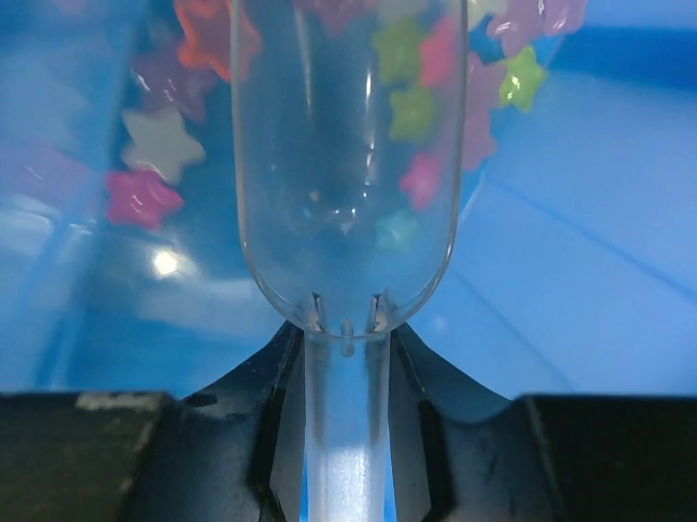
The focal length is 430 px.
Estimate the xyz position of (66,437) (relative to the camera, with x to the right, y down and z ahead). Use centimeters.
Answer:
(-2.2, 1.3, 3.2)

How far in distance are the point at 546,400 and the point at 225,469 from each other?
0.104ft

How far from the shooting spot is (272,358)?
0.330 feet

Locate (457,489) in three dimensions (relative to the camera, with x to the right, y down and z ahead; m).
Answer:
(0.009, 0.019, 0.036)

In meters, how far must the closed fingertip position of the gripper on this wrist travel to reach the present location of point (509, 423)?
0.116

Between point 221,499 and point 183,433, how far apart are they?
15 millimetres

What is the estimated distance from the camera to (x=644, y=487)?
30 millimetres

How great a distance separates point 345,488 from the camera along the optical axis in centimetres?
12.1

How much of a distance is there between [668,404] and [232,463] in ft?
0.135

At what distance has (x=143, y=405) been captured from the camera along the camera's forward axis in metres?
0.034

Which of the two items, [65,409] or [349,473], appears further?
[349,473]

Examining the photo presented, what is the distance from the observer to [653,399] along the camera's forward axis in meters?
0.034

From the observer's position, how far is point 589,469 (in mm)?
30

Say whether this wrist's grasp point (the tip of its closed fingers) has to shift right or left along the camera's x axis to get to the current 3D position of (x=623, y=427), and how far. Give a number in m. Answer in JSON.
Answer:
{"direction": "right", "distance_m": 0.022}

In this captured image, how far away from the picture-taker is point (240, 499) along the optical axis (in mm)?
49

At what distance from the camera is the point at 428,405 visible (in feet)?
0.242

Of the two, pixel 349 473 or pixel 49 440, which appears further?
pixel 349 473

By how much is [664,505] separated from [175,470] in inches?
1.39

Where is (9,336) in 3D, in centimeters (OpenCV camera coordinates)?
(-13.1, 2.7, 16.1)

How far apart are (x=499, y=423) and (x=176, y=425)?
0.083ft

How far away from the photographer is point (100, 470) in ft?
0.100

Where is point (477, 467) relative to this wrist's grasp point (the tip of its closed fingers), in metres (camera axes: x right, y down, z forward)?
(0.011, -0.004, -0.118)
